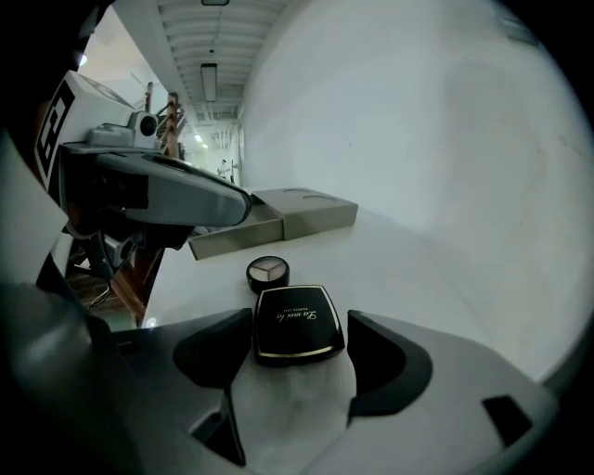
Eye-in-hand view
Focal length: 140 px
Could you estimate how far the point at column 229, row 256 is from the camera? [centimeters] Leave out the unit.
19.9
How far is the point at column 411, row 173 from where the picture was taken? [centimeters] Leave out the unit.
27.5
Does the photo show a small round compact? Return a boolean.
true
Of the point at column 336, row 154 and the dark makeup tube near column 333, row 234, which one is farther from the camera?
no dark makeup tube in this image
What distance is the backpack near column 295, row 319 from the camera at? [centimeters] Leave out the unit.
not in frame
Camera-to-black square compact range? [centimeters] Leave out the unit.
9.7
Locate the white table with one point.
column 408, row 250
